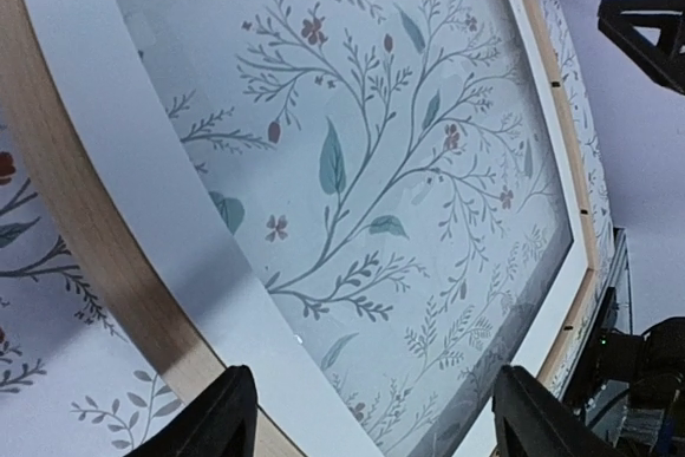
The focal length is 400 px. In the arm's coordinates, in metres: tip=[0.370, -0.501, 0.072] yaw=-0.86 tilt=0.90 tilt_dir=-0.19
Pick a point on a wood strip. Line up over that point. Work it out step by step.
Wood strip: at (126, 284)
Where the gripper would land: (273, 340)
Error right in the picture ≈ -0.050 m
Error up in the picture ≈ 0.025 m
Picture right, in the arm's axes = (cos(yaw), sin(yaw)) = (cos(-0.86), sin(-0.86)) = (0.652, -0.758)
Picture up, in the arm's axes = (-sin(yaw), cos(yaw)) = (0.758, 0.652)
Move = error right * picture right + error up * picture up = -0.050 * (0.652, -0.758) + 0.025 * (0.758, 0.652) = (-0.014, 0.054) m
New position = tip + move = (0.370, -0.501) + (-0.014, 0.054) = (0.356, -0.447) m
Length of the move = sqrt((-0.014)^2 + 0.054^2) = 0.056 m
Lined up to begin with (within 0.02 m)? 0.056 >= 0.02, so no
